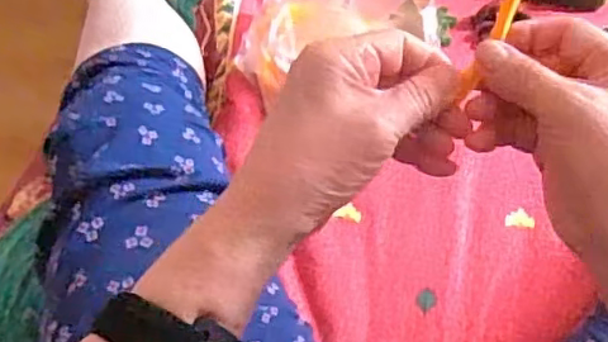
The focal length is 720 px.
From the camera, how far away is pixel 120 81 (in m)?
0.642

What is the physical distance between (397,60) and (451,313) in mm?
316

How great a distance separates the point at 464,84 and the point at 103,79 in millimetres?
405

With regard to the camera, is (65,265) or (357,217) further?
(357,217)

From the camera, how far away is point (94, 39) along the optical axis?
0.785m

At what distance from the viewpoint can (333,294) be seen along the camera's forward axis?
0.613 meters

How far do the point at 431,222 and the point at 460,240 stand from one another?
0.104 ft

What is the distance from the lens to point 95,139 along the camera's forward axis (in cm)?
58.0

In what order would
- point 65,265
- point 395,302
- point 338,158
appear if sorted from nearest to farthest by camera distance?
point 338,158, point 65,265, point 395,302

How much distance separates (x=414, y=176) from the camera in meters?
0.696

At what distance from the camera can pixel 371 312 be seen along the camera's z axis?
602 millimetres

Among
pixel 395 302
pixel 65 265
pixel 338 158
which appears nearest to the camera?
pixel 338 158

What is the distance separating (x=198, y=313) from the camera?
303 mm

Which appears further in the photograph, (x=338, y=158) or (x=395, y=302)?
(x=395, y=302)

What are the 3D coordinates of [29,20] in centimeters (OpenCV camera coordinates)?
(-76.1, -42.1, 207.8)

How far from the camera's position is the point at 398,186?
2.263 ft

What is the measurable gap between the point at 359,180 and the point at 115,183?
0.961ft

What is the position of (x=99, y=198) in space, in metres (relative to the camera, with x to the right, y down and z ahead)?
(-0.151, 0.020, 0.553)

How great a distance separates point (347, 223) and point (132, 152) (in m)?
0.203

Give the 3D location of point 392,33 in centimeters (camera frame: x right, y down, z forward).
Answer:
(4.3, -6.6, 34.4)

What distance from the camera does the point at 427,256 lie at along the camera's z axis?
631 mm

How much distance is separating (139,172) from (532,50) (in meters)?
0.333
